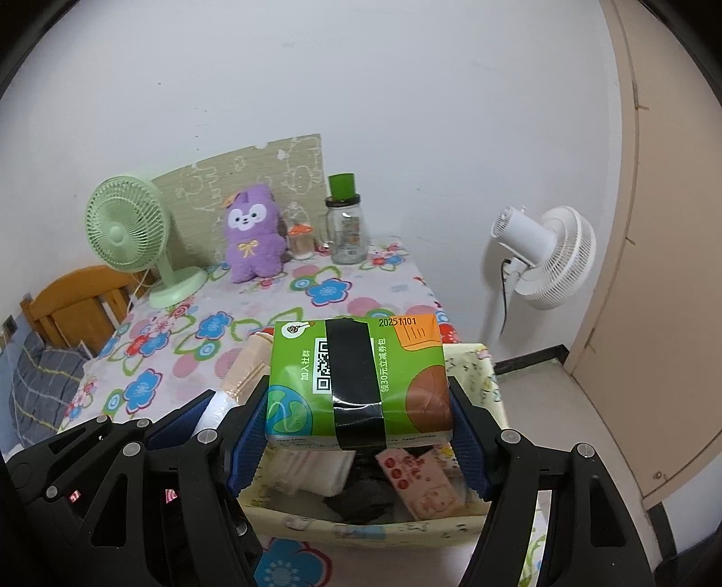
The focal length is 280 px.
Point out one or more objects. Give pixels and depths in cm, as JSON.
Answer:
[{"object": "roll", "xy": [246, 366], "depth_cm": 13.4}, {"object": "green tissue pack", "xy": [359, 379], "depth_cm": 10.2}, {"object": "pink packet", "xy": [415, 483], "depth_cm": 18.6}, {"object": "purple plush toy", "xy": [253, 235], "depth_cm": 54.9}, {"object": "white floor fan", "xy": [542, 258], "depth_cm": 57.2}]

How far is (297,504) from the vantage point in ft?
0.671

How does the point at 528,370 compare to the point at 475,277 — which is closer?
the point at 475,277

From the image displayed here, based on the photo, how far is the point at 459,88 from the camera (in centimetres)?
49.6

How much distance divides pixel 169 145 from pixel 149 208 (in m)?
0.253

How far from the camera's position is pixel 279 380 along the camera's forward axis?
0.337 ft

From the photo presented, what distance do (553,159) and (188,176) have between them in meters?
1.034

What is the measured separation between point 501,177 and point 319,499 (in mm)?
819

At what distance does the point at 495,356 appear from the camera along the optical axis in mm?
1088

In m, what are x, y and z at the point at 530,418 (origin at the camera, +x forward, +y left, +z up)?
(0.961, -0.735, -0.468)

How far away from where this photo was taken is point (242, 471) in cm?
6.9

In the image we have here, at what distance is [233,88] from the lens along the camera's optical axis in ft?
1.457

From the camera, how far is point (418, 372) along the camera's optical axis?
0.336 feet

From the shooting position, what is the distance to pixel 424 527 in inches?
4.52

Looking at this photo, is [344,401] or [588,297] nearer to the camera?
[344,401]

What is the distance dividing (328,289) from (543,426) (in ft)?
3.522

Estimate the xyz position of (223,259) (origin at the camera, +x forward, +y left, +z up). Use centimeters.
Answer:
(69.2, 37.2, 13.7)

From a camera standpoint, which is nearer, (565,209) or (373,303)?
(373,303)
